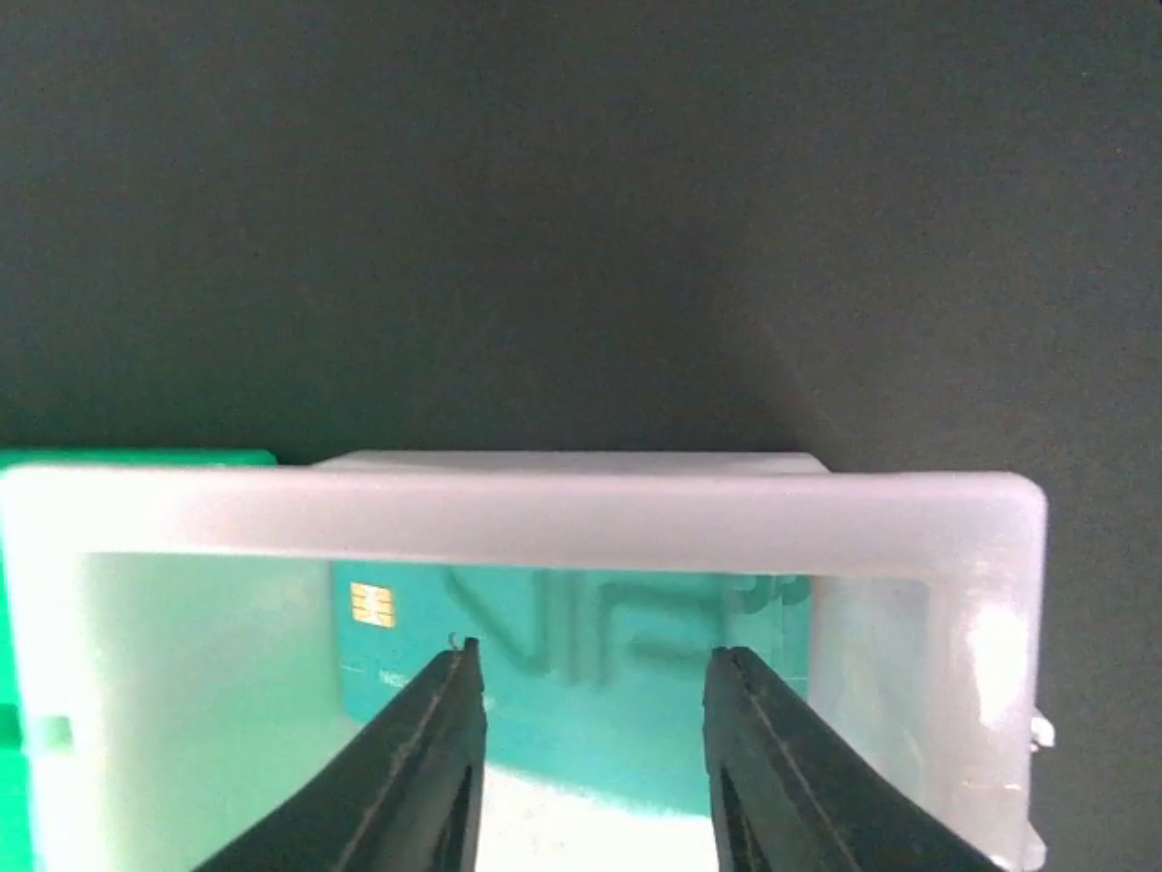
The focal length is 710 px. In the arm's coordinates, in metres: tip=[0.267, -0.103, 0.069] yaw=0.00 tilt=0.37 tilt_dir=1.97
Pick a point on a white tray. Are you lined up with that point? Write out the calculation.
White tray: pixel (527, 518)
Going straight down, the gripper lands at: (625, 586)
Offset right in the picture ≈ -0.005 m
Offset up in the picture ≈ 0.027 m
Picture right, in the arm's axes = (cos(yaw), sin(yaw)) = (cos(0.00), sin(0.00)) = (1.000, 0.000)
Picture up, in the arm's axes = (-sin(yaw), cos(yaw)) = (0.000, 1.000)
Move = offset right * picture right + offset up * picture up = -0.005 * (1.000, 0.000) + 0.027 * (0.000, 1.000) = (-0.005, 0.027) m
Target = tip + move = (0.267, -0.103) + (-0.005, 0.027) = (0.262, -0.076) m
Distance to move = sqrt((-0.005)^2 + 0.027^2) = 0.027 m
Lined up (within 0.02 m)? 0.027 >= 0.02, so no
